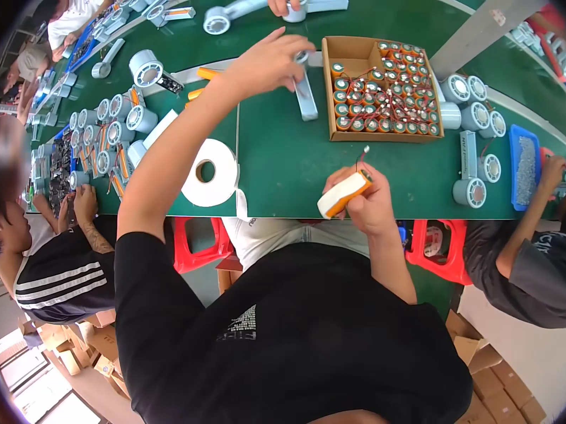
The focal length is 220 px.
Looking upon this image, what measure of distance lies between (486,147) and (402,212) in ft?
0.754

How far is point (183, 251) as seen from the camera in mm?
831

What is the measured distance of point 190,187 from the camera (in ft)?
1.305

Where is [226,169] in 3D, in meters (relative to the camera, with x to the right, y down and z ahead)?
(-0.104, -0.078, 0.386)

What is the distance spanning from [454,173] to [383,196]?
0.775ft

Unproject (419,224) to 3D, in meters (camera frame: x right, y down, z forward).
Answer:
(0.674, 0.060, 0.927)

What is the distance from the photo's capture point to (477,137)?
32.3cm

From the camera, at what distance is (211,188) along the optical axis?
0.398 metres

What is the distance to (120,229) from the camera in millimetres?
241

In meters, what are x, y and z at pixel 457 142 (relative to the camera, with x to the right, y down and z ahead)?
(0.355, -0.145, 0.322)

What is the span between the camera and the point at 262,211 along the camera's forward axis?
1.330 ft

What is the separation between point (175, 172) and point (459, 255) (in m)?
0.922

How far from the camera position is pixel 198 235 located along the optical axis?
4.208ft

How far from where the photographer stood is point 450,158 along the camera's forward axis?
33.2 cm

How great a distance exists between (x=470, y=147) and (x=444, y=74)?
157mm

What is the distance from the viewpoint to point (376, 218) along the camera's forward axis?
0.845ft

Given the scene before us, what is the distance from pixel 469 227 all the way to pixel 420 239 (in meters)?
0.384
